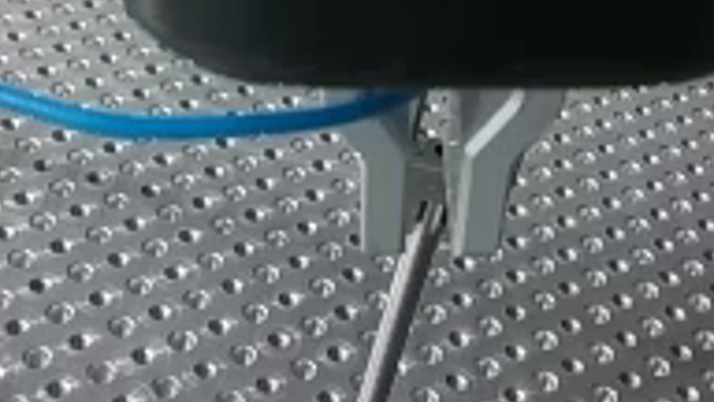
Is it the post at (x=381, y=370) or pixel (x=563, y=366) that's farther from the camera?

pixel (x=563, y=366)

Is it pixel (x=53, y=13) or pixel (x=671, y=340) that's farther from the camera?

pixel (x=53, y=13)

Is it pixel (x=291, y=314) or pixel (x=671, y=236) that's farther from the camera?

pixel (x=671, y=236)

